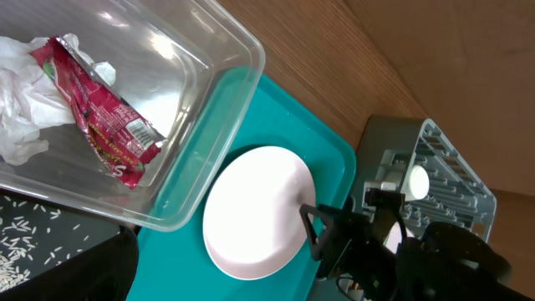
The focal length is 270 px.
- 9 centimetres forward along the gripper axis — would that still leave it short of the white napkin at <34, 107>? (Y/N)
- Y
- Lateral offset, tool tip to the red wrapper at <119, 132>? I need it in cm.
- left: 14.3 centimetres
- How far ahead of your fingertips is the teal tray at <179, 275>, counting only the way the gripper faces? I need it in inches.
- approx. 6.3 inches
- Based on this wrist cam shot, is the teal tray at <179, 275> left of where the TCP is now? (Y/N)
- Y
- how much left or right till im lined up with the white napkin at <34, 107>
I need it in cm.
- left: 18.6 centimetres
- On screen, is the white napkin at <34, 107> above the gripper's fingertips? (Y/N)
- Y
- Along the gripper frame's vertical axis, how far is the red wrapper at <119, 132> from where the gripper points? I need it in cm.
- down: 2.6 centimetres
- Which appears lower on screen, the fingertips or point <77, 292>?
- point <77, 292>
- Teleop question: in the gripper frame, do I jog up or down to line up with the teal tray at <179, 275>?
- down
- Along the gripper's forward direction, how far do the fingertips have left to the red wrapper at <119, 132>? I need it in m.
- approx. 0.171 metres
